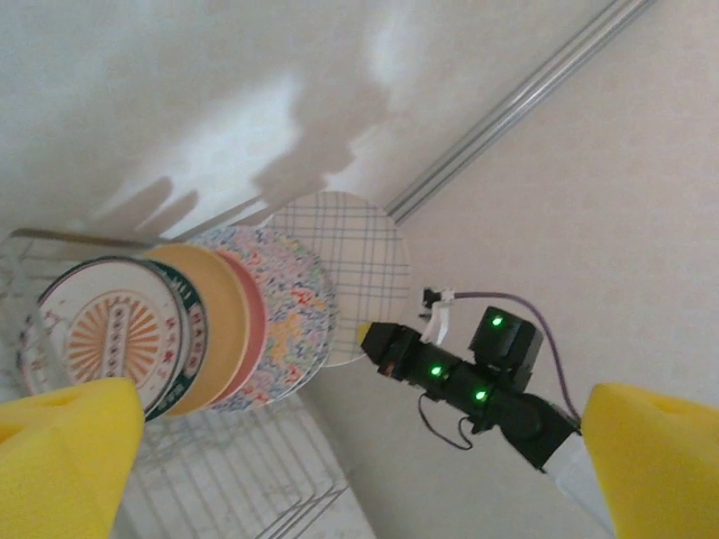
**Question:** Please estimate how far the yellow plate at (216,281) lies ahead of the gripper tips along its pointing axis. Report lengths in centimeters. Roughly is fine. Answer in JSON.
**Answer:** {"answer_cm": 35}

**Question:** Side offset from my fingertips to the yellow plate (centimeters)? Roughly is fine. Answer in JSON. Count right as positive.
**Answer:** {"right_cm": -17}

